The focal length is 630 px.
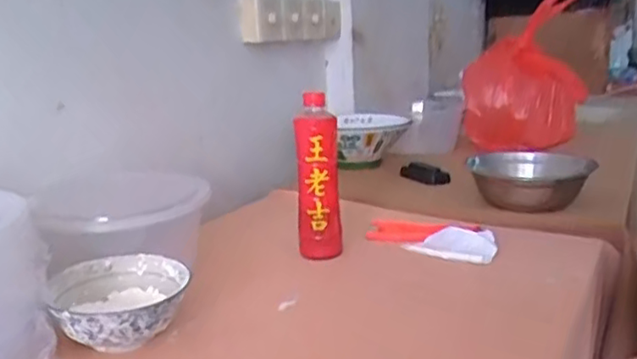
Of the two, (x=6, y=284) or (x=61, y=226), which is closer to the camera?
(x=6, y=284)

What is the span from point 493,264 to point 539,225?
0.516 feet

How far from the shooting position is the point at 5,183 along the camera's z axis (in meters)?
0.811

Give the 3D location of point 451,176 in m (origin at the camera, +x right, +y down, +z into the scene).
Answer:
(0.268, -0.006, 1.266)

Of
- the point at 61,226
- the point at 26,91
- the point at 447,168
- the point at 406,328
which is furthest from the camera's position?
the point at 447,168

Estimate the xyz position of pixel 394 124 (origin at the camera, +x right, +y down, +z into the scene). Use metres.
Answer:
(0.173, -0.125, 1.434)

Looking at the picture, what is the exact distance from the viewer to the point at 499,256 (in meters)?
0.887

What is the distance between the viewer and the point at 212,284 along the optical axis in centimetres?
109.0

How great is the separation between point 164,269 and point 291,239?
38.0 cm

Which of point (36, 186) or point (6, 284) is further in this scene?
point (36, 186)

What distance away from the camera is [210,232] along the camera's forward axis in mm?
1178

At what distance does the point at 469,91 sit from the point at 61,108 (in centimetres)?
100.7

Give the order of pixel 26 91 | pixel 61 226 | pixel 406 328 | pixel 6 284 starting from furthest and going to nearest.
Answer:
pixel 406 328 → pixel 26 91 → pixel 61 226 → pixel 6 284

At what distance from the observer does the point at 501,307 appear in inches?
35.95

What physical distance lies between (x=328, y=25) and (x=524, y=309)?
0.779 metres

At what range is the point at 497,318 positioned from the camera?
0.918m

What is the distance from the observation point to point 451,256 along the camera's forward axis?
881 millimetres

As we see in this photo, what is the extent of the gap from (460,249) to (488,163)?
31.7cm

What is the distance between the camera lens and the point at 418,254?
2.896 ft

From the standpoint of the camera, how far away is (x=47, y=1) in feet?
2.724

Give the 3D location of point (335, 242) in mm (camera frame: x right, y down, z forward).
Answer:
(24, 89, 884)

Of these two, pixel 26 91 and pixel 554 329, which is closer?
pixel 26 91

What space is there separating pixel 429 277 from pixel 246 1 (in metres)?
0.645
